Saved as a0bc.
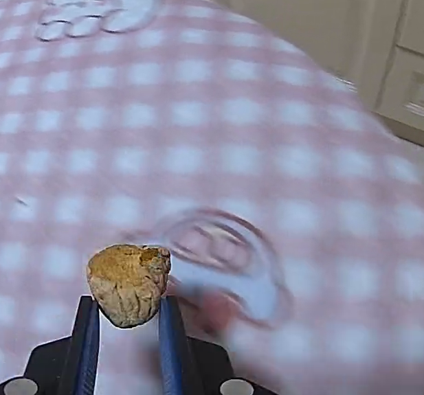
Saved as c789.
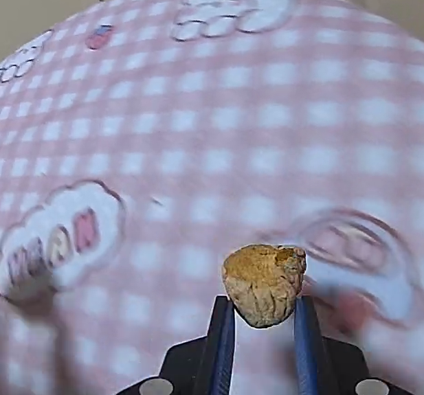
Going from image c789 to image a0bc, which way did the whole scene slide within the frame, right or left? left
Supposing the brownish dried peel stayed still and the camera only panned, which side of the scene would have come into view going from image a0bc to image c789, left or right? left
